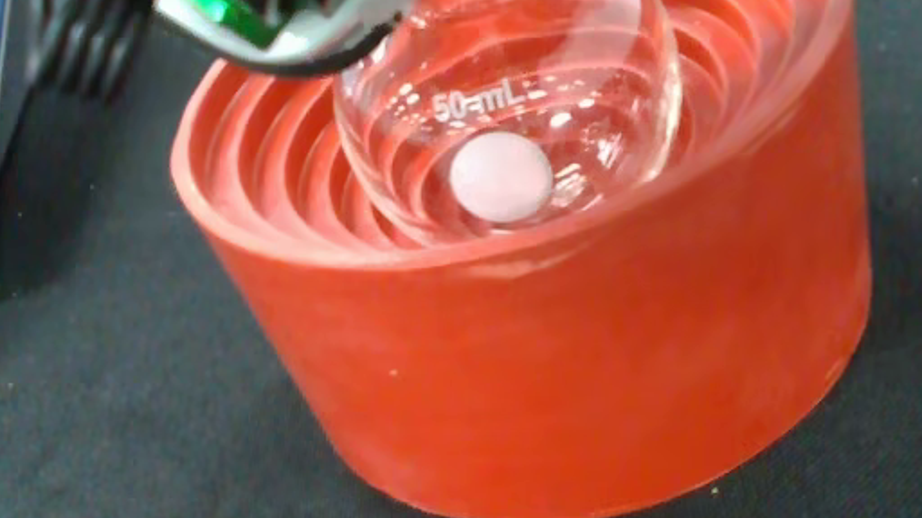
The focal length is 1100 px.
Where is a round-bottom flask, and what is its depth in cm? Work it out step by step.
Location: (521, 98)
Endpoints: (336, 106), (673, 38)
Size in pixels = √((673 − 336)² + (106 − 38)²) = 344 px
Physical size ≈ 4.7 cm
Depth = focal length × physical size ÷ size in pixels = 1100 × 4.7 ÷ 344 = 15.0 cm
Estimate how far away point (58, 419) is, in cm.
20.2
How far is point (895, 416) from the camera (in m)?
0.151
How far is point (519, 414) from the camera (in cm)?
13.7
